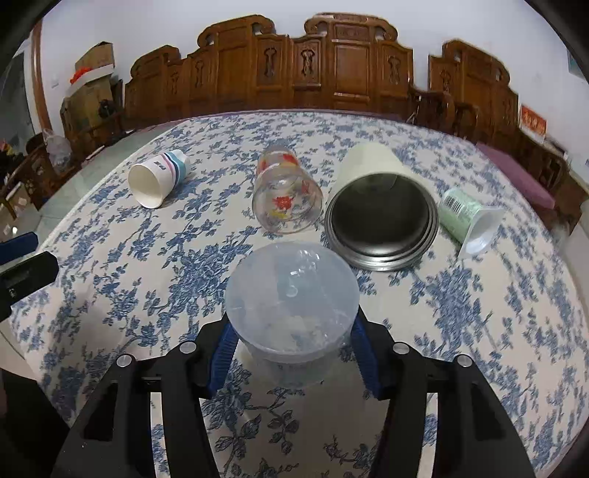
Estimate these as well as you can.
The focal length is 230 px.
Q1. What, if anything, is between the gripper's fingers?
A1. A translucent whitish plastic cup is between the gripper's fingers.

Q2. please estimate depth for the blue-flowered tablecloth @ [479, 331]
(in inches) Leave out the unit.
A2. 5.4

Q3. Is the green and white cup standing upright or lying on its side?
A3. Lying on its side

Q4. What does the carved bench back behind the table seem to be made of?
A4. Dark brown wood

